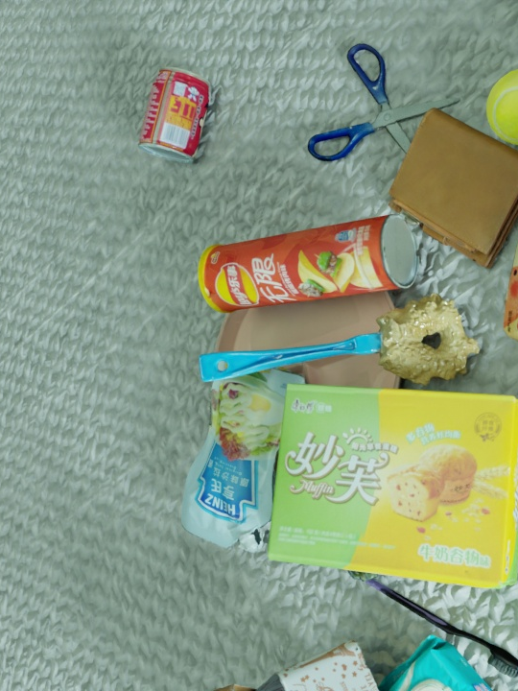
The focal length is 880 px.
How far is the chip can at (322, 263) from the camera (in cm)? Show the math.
Edge pixels: (198, 278), (417, 249)
Real span parallel to the image plane ≈ 21.2 cm
Span in the image = √((417 - 198)² + (278 - 249)²) = 221 px
Depth = focal length · real span / span in the image = 880 · 21.2 / 221 = 84.4 cm
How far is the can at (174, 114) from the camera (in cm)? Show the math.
Edge pixels: (186, 70), (165, 158)
Real span parallel to the image plane ≈ 10.3 cm
Span in the image = √((186 - 165)² + (158 - 70)²) = 90 px
Depth = focal length · real span / span in the image = 880 · 10.3 / 90 = 100.7 cm
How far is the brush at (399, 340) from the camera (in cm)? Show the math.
Edge pixels: (203, 381), (459, 314)
Real span parallel to the image plane ≈ 24.1 cm
Span in the image = √((459 - 203)² + (381 - 314)²) = 265 px
Depth = focal length · real span / span in the image = 880 · 24.1 / 265 = 80.0 cm
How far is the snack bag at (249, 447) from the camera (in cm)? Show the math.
Edge pixels: (263, 371), (219, 546)
Real span parallel to the image plane ≈ 18.0 cm
Span in the image = √((263 - 219)² + (546 - 371)²) = 180 px
Depth = focal length · real span / span in the image = 880 · 18.0 / 180 = 88.0 cm
